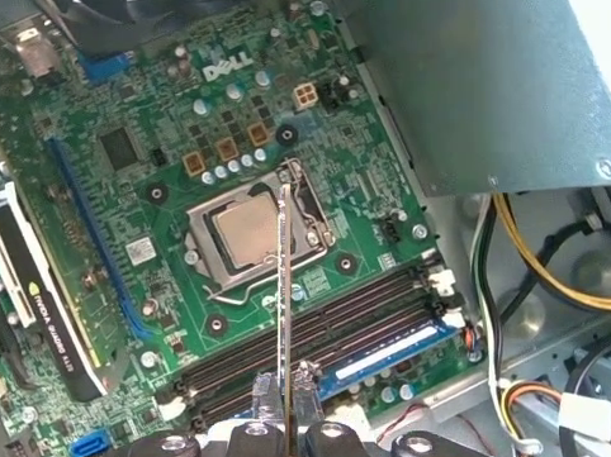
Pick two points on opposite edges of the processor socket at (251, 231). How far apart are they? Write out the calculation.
True size: about 6.8 cm
Opposite edges: (197, 256), (318, 202)
Size in pixels = sqrt((318 - 197)^2 + (256 - 202)^2) = 133 px
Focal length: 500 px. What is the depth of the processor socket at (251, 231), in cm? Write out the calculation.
Distance from the camera = focal length * true size / size in pixels = 500 * 6.8 / 133 = 25.6 cm
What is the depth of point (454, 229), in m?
0.281
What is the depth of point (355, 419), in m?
0.240
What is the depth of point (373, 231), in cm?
26.8
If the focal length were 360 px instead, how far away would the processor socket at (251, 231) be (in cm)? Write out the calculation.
Distance from the camera = focal length * true size / size in pixels = 360 * 6.8 / 133 = 18.4 cm
